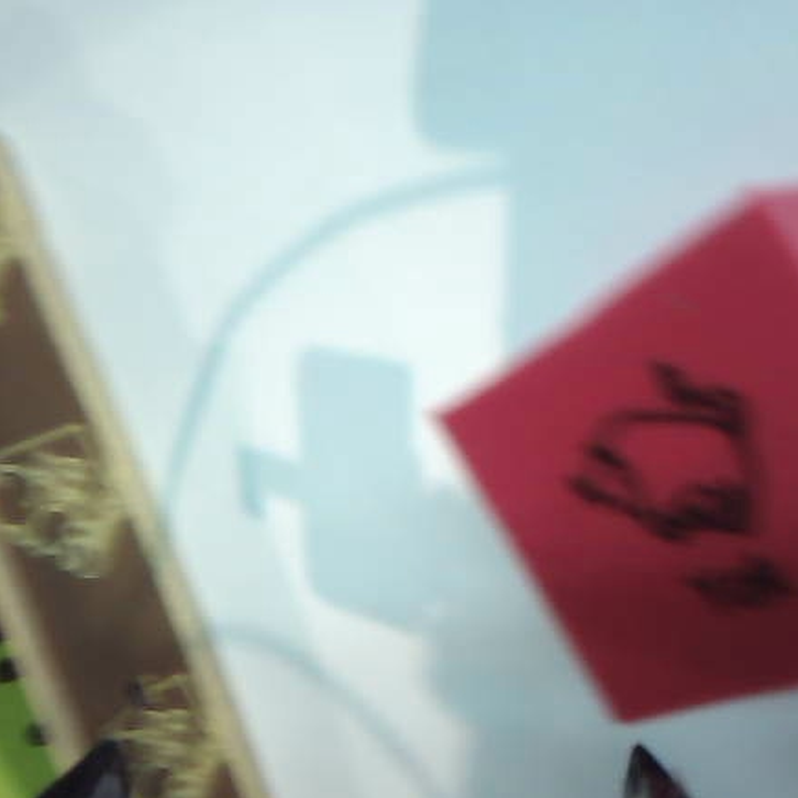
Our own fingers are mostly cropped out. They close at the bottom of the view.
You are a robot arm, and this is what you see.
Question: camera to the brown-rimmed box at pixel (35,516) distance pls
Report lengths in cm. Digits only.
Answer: 21.2

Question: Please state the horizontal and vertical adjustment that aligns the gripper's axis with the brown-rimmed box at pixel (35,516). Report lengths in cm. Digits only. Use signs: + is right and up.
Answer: (-9.7, -4.0)

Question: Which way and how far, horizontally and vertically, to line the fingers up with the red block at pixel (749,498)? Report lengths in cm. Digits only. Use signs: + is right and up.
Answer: (4.2, 2.9)

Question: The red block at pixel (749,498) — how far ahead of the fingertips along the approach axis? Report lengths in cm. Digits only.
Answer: 1.3

